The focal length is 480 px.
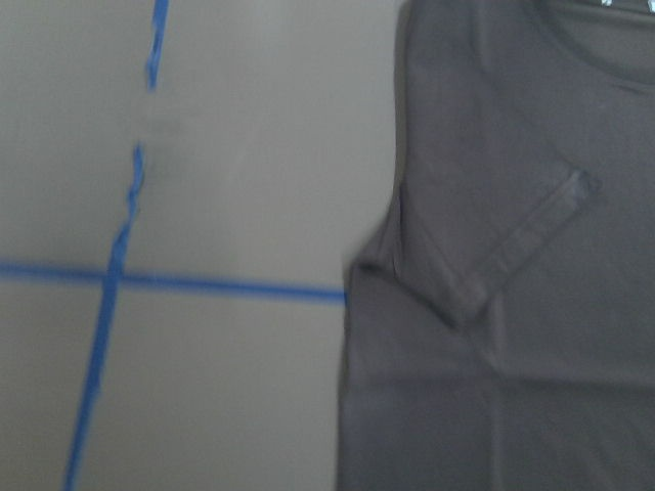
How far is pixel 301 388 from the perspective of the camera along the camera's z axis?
1.014 ft

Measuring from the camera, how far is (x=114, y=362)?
29.7cm

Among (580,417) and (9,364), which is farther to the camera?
(580,417)

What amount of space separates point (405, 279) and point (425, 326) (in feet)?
0.115

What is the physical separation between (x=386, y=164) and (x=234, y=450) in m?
0.223

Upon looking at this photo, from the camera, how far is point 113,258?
0.313 meters

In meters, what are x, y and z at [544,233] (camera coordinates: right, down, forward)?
(0.164, -0.011, 0.359)

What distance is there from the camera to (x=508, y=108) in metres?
0.385

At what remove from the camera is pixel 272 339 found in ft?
1.032

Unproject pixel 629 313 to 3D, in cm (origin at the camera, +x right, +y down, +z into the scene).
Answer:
(22.5, 4.9, 35.3)

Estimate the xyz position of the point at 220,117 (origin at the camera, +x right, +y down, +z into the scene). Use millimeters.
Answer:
(-79, -96, 349)

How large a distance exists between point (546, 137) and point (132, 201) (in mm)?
319

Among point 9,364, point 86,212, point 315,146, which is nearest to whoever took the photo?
point 9,364

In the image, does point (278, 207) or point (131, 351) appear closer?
point (131, 351)

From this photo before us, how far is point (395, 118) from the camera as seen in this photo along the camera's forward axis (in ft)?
1.212

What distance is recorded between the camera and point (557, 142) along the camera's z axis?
1.257 feet

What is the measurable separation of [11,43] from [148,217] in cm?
16.8

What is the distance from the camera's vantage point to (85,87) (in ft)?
1.118

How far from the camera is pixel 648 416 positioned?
0.335 metres

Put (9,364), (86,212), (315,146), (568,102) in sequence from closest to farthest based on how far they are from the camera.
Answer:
1. (9,364)
2. (86,212)
3. (315,146)
4. (568,102)

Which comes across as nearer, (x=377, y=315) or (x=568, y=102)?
(x=377, y=315)

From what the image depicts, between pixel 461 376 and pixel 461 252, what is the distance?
0.290 ft

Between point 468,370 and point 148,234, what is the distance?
235 millimetres
